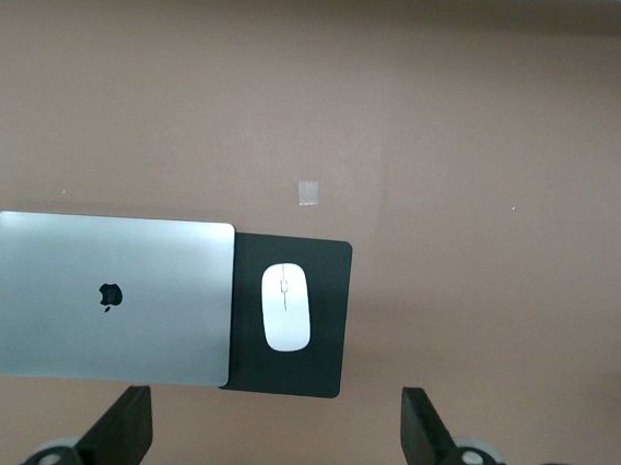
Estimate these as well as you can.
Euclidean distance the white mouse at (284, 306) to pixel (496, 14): 0.453 m
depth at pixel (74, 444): 0.112 m
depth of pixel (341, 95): 0.538 m
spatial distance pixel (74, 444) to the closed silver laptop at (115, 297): 0.457 m
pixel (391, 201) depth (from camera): 0.544 m
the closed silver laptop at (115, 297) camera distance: 0.530 m
